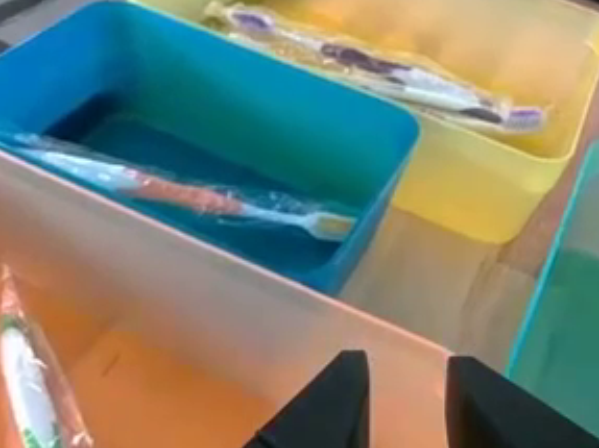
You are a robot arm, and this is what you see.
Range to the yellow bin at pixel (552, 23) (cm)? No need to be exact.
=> Somewhere near 48 centimeters.
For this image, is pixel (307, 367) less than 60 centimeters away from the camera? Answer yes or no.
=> Yes.
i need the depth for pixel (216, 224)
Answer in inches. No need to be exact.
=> It's about 14 inches away.
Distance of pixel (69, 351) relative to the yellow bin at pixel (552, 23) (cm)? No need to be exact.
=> About 38 centimeters.
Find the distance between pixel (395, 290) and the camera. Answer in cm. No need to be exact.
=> The camera is 34 centimeters from pixel (395, 290).
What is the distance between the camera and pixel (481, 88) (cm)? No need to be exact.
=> 46 centimeters or so.
